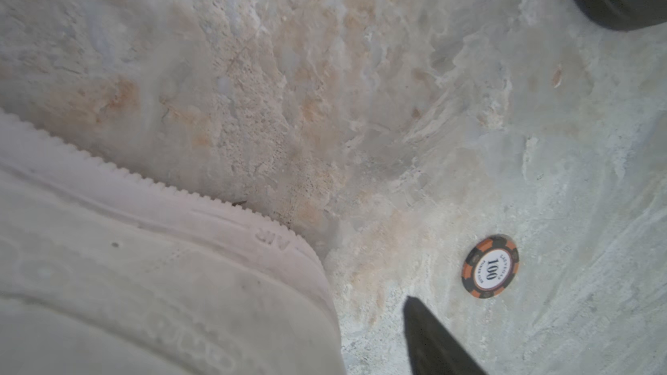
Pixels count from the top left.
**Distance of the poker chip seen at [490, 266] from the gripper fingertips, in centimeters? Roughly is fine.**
15

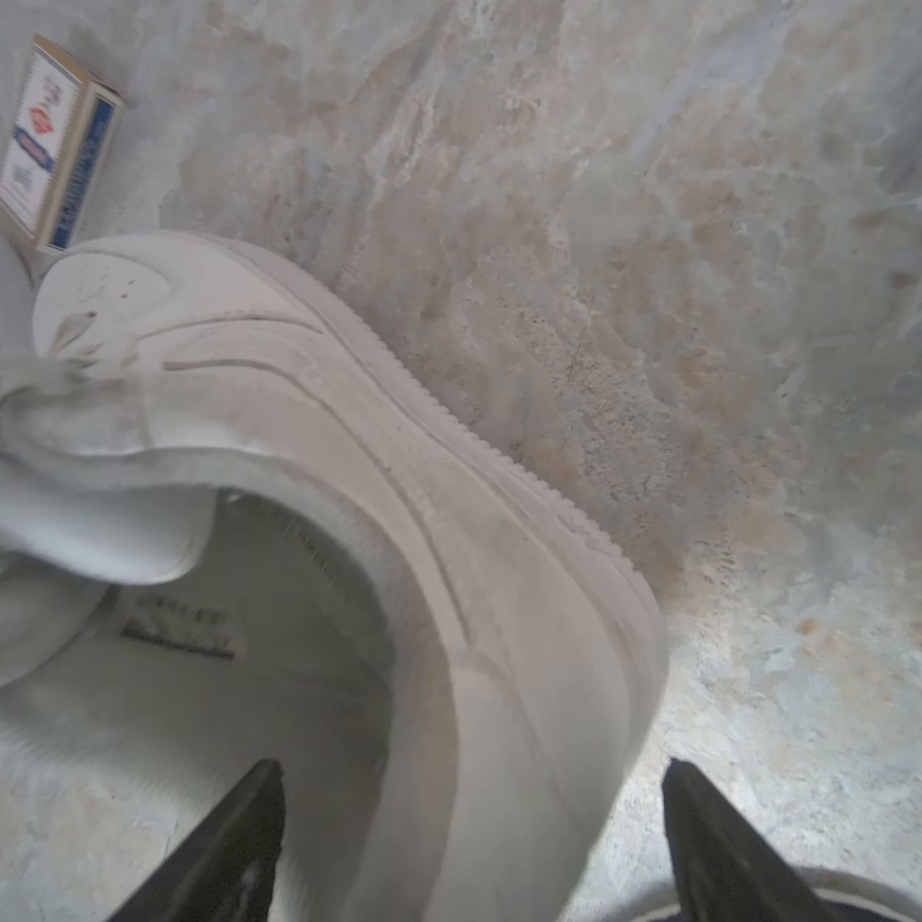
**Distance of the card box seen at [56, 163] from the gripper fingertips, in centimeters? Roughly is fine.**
35

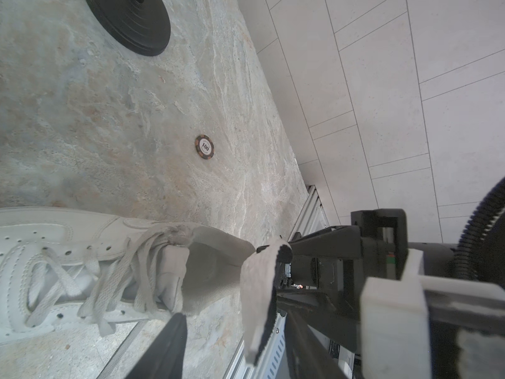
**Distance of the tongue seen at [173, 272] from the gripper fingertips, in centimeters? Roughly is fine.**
7

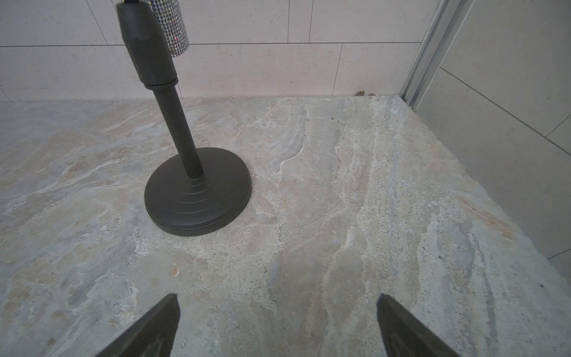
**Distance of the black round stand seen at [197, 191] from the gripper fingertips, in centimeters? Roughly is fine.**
16

